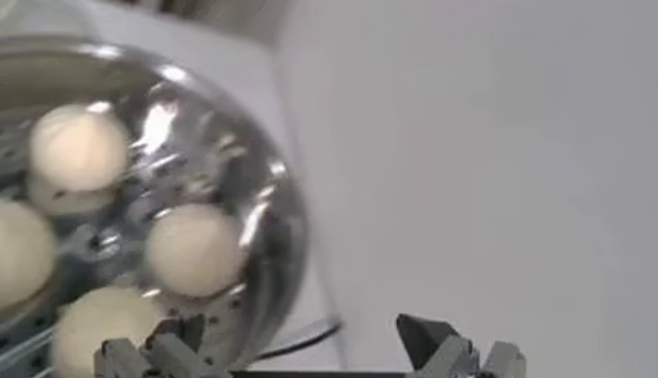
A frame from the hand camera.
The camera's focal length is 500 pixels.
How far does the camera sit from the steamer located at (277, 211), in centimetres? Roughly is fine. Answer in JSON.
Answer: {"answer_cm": 44}
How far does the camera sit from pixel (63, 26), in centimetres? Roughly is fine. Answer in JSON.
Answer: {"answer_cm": 65}
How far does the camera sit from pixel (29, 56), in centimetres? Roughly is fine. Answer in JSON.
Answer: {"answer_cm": 38}
